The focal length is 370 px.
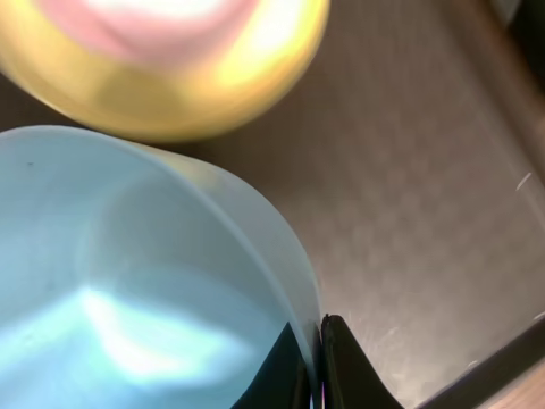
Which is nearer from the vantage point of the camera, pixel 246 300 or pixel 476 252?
pixel 246 300

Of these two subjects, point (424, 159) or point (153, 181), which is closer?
point (153, 181)

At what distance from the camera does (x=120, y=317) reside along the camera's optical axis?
0.407 feet

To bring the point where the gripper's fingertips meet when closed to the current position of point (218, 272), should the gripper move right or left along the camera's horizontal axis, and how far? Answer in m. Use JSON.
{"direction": "left", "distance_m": 0.025}

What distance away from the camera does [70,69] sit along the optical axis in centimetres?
20.4

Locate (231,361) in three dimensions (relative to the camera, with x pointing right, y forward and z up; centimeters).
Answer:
(-1.3, 12.2, -5.1)

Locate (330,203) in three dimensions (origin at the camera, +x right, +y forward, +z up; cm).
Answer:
(3.5, 21.8, 0.0)

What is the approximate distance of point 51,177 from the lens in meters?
0.103

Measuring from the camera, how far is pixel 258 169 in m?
0.217

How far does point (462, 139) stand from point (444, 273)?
84 millimetres

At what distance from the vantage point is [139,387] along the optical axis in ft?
0.412

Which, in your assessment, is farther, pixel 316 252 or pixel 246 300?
pixel 316 252

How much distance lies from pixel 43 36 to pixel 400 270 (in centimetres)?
23.4

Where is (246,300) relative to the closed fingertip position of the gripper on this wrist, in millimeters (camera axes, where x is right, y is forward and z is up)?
(-17, 23, 4)

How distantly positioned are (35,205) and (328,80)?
0.165m

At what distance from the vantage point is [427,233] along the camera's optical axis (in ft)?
0.717

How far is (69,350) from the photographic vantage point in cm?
12.4

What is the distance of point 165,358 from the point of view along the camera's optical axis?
12.4cm

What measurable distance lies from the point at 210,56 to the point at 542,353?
269mm

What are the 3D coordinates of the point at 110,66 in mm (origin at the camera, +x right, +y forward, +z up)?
(-85, 205, 73)

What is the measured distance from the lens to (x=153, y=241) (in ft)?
0.385

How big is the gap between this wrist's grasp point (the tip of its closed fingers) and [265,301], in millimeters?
25

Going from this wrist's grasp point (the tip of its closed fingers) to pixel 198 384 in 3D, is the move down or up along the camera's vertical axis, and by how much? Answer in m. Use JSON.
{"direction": "down", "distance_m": 0.026}

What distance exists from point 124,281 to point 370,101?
16.7cm

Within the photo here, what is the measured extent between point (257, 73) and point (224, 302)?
0.138 metres
